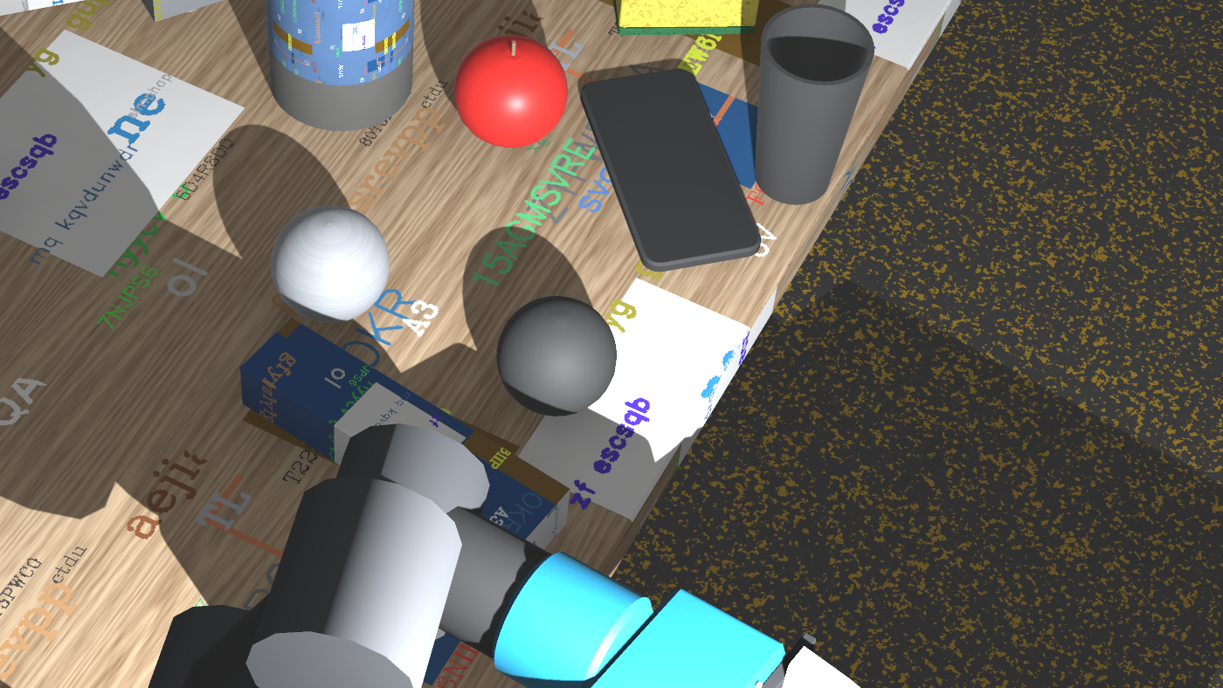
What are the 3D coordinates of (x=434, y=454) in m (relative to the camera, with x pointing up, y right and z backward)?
(-0.049, -0.078, -1.147)

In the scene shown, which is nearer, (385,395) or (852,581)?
(385,395)

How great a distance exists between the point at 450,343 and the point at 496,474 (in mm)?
123

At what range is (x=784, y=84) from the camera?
1.48 meters

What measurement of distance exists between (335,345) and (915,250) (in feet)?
3.75

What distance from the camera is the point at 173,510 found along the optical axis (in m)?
1.39

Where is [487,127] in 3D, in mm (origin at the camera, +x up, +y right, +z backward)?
(129, -74, -1537)

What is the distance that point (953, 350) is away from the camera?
240.2 centimetres

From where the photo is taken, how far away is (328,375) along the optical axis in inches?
55.56

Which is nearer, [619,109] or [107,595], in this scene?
[107,595]

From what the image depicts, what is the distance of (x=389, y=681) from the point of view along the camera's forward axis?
0.99m

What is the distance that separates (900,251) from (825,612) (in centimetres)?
42.0

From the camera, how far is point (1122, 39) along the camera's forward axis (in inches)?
105.29

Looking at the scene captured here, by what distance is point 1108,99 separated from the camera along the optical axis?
103.11 inches

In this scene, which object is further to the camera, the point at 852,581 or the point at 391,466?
the point at 852,581

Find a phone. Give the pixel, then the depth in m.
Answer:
[669, 170], 1.559 m

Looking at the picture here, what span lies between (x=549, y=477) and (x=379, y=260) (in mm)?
166

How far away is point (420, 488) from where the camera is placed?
3.720 feet
